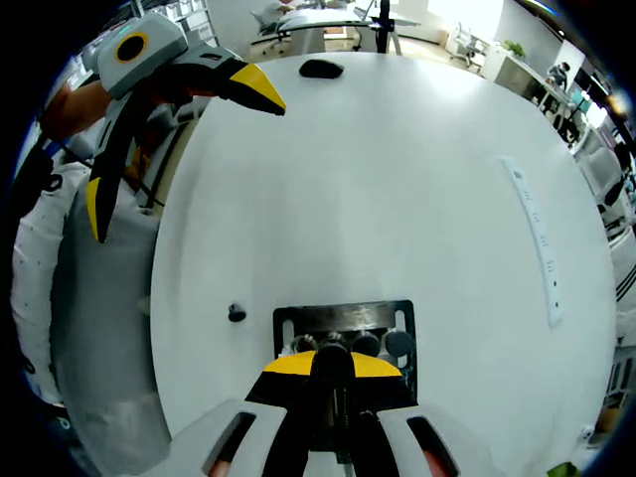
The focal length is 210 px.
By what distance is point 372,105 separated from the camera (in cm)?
29.1

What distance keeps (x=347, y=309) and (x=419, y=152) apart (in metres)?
0.240

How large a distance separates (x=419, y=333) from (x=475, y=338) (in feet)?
0.245

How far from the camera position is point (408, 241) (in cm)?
21.6

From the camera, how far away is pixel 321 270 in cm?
21.1

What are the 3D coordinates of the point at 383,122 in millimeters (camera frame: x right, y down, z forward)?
(86, -204, 276)

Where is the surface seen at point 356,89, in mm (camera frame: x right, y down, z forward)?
(54, -310, 310)

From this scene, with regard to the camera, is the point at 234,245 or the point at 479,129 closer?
the point at 234,245

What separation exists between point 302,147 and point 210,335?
0.865ft

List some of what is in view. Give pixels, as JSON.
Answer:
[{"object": "stopper", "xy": [331, 362]}]

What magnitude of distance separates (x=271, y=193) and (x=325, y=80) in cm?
29.9

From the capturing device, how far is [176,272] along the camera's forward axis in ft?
0.712

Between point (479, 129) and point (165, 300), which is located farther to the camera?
point (479, 129)

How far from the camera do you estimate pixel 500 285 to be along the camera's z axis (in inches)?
7.67

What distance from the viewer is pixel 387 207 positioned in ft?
0.753

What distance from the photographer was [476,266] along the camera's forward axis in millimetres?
204

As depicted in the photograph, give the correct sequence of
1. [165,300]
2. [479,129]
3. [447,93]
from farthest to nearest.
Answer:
[447,93] > [479,129] > [165,300]

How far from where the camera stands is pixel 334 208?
0.759 ft
